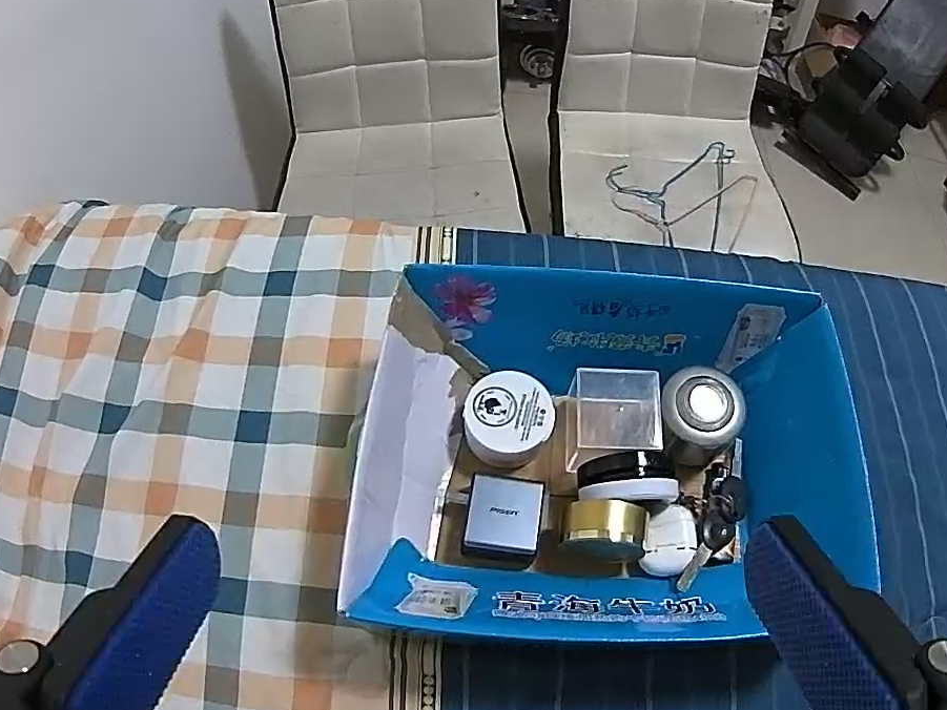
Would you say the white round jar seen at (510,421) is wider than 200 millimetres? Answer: No.
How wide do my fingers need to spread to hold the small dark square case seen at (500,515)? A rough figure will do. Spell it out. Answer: Fifty-three millimetres.
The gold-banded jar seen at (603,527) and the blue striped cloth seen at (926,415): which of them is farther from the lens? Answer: The blue striped cloth.
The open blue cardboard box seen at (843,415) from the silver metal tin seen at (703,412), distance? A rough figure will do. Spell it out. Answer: One hundred seven millimetres.
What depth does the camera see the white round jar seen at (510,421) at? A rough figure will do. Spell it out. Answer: Four hundred eighty millimetres.
